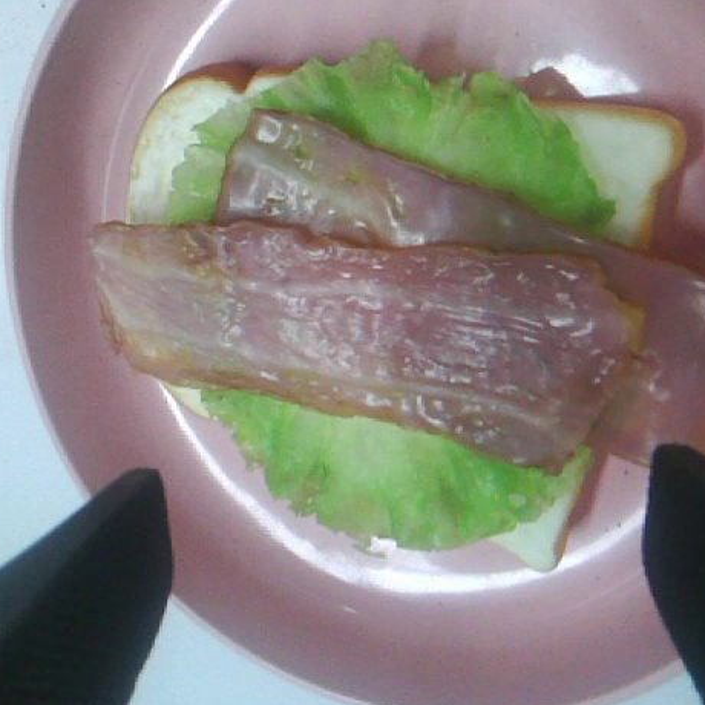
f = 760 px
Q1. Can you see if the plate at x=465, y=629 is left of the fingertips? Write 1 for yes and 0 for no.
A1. 0

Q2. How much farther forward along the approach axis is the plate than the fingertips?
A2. 6.5 cm.

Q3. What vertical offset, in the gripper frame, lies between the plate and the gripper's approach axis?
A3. Down by 8.5 cm.

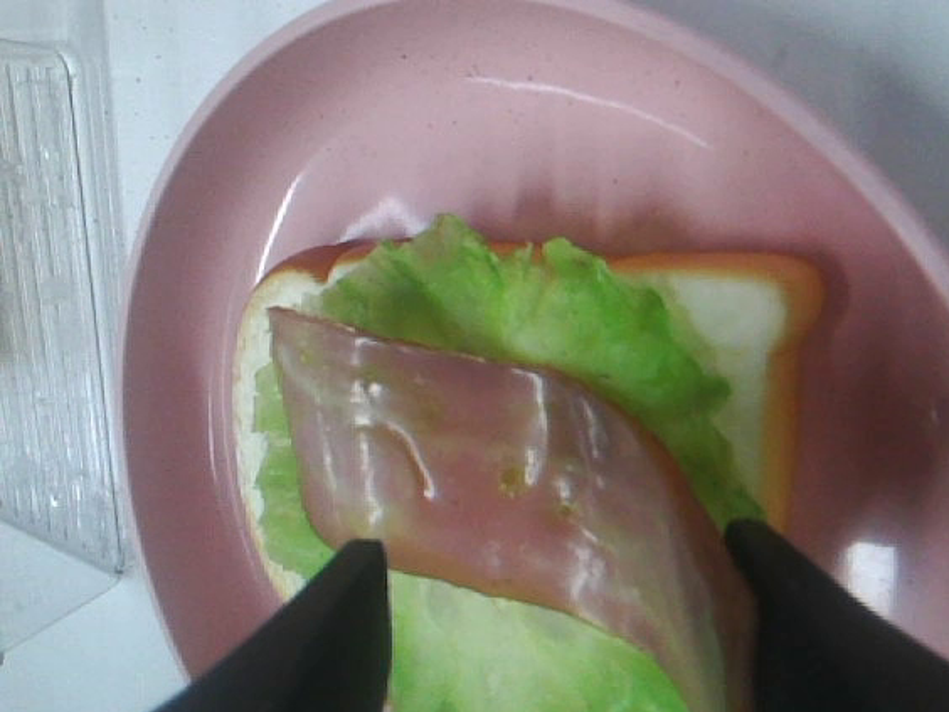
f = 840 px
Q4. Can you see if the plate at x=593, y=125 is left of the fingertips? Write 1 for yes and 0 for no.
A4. 0

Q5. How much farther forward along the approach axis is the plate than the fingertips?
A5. 6.4 cm.

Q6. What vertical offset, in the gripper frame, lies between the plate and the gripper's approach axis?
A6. Up by 5.9 cm.

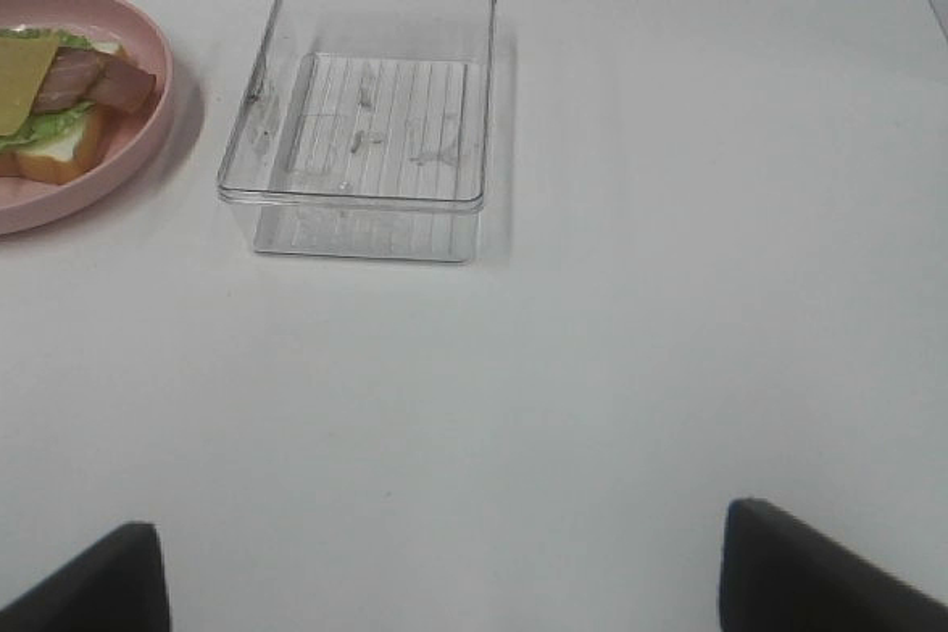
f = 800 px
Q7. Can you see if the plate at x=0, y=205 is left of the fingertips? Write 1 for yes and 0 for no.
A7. 1

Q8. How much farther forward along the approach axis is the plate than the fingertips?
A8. 34.7 cm.

